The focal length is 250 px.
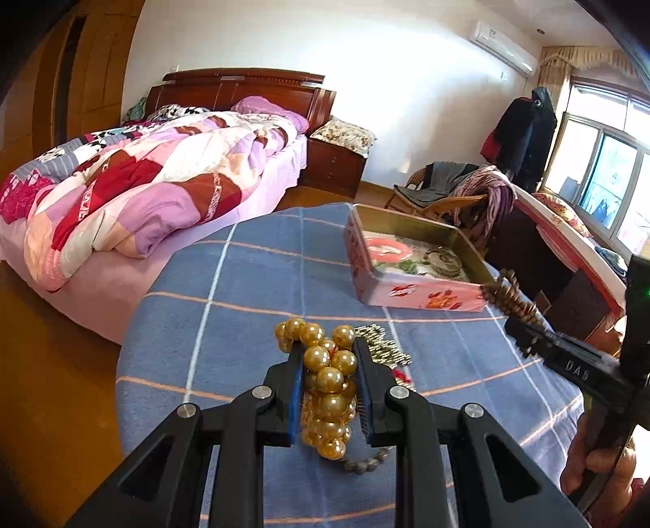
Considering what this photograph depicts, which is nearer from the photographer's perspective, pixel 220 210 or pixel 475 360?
pixel 475 360

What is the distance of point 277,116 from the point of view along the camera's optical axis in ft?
5.089

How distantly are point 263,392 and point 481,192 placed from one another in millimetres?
1281

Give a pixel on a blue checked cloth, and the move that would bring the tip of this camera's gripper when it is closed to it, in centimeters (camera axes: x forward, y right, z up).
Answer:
(252, 293), offset (10.4, -7.3, 2.2)

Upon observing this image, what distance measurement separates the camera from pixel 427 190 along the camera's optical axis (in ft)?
4.602

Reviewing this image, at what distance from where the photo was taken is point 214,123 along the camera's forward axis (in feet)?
3.880

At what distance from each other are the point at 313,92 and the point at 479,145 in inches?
69.07

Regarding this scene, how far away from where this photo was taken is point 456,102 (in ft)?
5.778

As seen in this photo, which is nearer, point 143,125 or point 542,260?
point 542,260

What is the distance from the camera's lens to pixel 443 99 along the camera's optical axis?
5.820 ft

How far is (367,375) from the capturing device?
0.082 metres

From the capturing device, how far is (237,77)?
1654 mm

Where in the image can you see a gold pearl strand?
(329, 382)

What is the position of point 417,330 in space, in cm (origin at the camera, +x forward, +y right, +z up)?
(25.7, 9.7, -5.4)

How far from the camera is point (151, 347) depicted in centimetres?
15.6

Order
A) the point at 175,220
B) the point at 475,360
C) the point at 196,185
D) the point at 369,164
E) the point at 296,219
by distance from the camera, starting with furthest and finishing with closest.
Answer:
the point at 369,164, the point at 196,185, the point at 175,220, the point at 296,219, the point at 475,360

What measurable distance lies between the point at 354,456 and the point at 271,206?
125.9cm

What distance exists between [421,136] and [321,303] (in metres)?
2.489

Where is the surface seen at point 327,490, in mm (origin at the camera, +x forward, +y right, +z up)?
(117, 0, -134)
